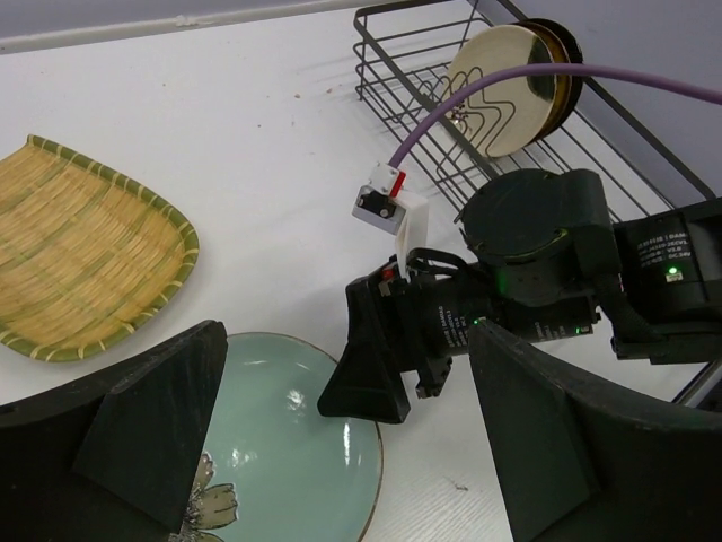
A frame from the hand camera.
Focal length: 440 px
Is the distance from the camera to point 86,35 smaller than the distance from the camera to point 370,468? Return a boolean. False
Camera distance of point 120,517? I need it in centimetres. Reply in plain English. The z-distance from the camera to point 120,517 is 8.6 centimeters.
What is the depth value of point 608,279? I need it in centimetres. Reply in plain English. Point 608,279 lies at roughly 21.8 centimeters from the camera.
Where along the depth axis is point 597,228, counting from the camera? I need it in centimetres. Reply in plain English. Point 597,228 sits 20.4 centimeters from the camera.
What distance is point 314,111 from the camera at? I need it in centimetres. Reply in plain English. From where the picture was taken, point 314,111 is about 55.7 centimeters away.
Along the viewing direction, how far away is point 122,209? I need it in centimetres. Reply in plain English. The image puts point 122,209 at a depth of 40.4 centimeters.
